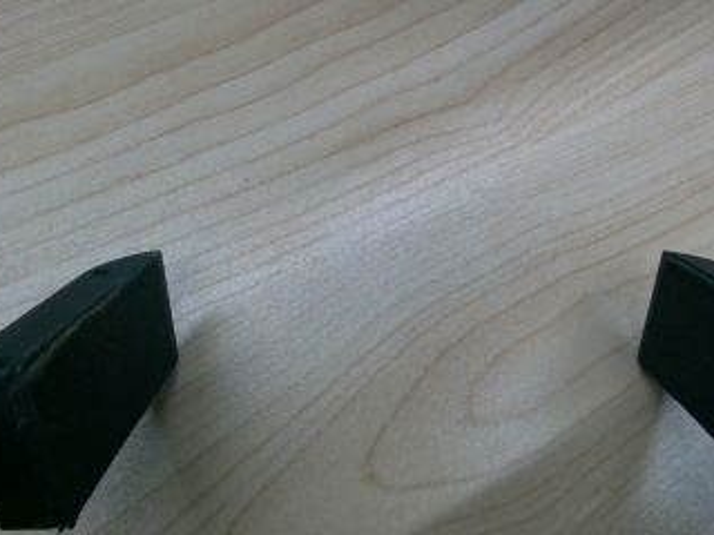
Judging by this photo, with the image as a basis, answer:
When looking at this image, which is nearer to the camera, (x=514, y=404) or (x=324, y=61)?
(x=514, y=404)

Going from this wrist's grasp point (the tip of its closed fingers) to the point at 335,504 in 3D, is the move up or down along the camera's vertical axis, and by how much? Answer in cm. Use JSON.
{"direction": "down", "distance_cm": 5.4}

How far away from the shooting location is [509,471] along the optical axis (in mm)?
116

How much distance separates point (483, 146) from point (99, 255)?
4.68 inches

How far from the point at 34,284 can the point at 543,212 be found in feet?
0.478

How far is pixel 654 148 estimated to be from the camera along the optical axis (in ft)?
0.501

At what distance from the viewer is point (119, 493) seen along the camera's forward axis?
9.4 centimetres

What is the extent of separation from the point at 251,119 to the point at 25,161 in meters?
0.070

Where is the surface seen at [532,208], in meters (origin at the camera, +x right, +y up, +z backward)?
(0.053, 0.018, -0.144)

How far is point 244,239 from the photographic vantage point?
139 millimetres

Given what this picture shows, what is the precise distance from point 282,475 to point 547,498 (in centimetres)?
6.3

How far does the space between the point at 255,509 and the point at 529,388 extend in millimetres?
74

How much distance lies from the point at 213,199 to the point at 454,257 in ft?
0.238

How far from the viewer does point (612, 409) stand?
0.396 feet

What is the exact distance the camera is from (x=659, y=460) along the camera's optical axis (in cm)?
11.6

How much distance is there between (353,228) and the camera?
0.141m

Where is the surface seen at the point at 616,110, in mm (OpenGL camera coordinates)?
(87, 53, -159)

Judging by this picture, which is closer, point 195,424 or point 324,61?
point 195,424

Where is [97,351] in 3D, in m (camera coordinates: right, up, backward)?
(-0.038, -0.012, -0.071)

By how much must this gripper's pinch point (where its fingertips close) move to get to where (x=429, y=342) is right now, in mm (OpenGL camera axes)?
(7, -18, -18)

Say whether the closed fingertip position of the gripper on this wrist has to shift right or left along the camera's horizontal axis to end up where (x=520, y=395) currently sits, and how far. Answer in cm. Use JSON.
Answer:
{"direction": "right", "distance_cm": 2.9}

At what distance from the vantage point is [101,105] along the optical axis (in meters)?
0.159

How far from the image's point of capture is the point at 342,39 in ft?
0.559

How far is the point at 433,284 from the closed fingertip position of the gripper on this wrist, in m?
0.026
